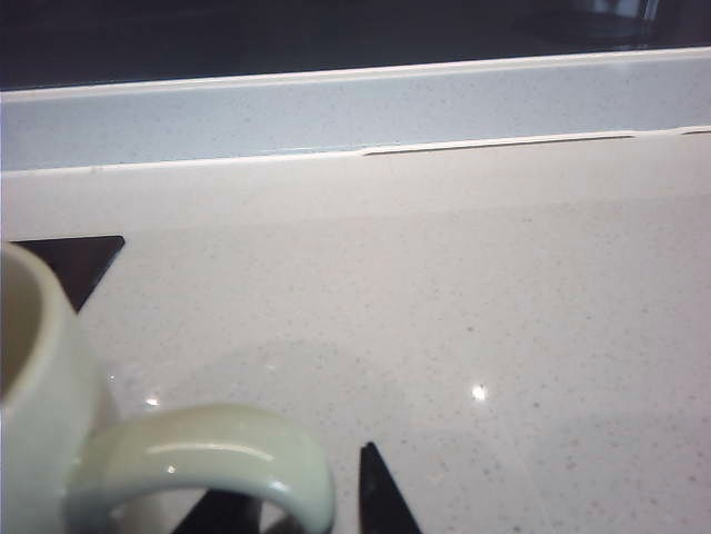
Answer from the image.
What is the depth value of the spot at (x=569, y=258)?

24.5 cm, roughly.

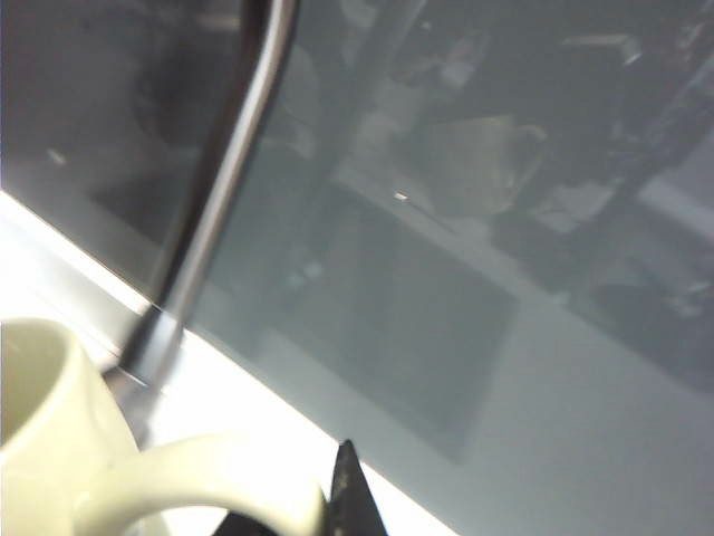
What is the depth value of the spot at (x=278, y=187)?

33.4 cm, roughly.

